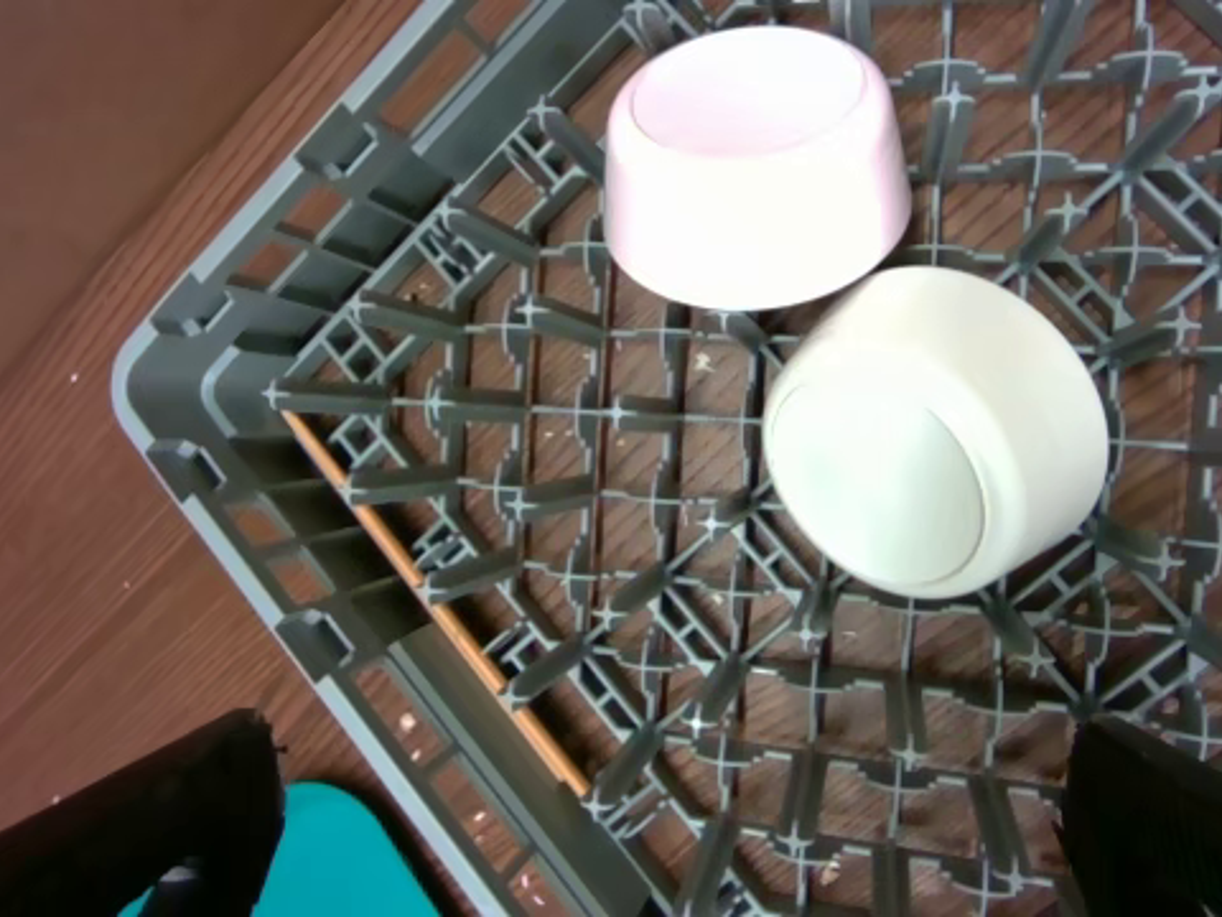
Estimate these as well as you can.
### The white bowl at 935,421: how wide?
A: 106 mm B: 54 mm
A

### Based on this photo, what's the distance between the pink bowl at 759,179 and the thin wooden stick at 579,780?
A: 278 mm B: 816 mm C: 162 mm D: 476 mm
A

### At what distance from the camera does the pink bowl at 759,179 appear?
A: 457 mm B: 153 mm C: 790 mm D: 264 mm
D

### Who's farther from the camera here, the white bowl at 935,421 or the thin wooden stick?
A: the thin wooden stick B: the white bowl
A

